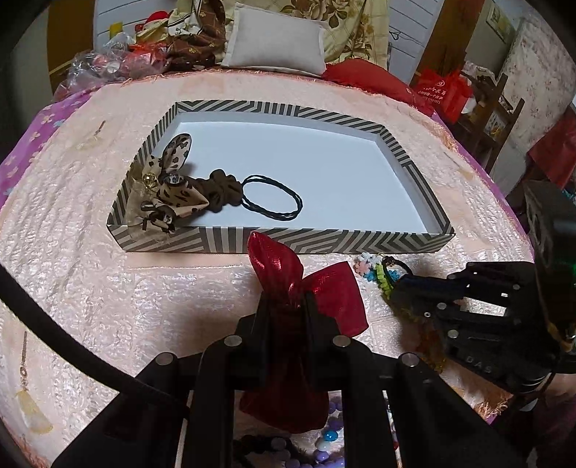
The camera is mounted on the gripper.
### What's the distance from my viewpoint to pixel (235,242)? (Unit: cm) Roughly is fine. Write numbers in words.
sixteen centimetres

### Distance from camera: which is greater, pixel (213,97) or pixel (396,315)?
pixel (213,97)

### What is the distance between pixel (396,315) and pixel (328,168), measured point to point? (Unit: cm) Roughly is fine. Write numbers in words.
nineteen centimetres

